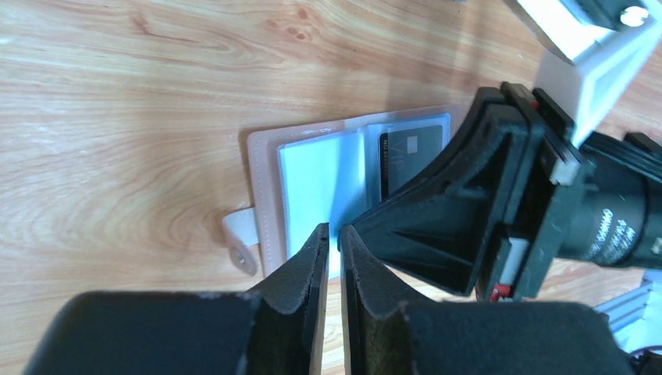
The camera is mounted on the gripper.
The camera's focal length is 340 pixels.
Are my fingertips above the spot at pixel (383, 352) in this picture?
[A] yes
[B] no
A

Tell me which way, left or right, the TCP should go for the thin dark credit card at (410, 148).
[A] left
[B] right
B

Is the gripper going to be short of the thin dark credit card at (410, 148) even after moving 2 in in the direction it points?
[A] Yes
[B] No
A

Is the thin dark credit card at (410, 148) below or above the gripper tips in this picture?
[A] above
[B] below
A

